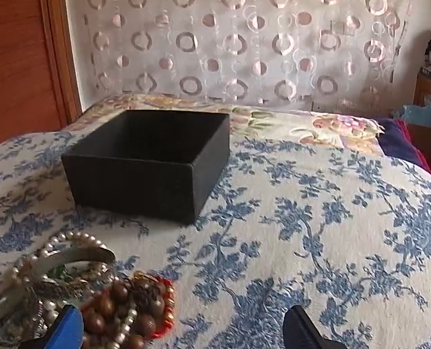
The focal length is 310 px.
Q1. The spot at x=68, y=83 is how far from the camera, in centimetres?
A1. 138.6

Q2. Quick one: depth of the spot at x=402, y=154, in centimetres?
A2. 107.4

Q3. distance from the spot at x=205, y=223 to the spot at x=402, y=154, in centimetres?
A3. 110.6

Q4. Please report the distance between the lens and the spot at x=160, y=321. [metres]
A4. 0.171

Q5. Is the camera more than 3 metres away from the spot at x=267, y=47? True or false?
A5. false

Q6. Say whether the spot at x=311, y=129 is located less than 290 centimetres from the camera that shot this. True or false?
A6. true

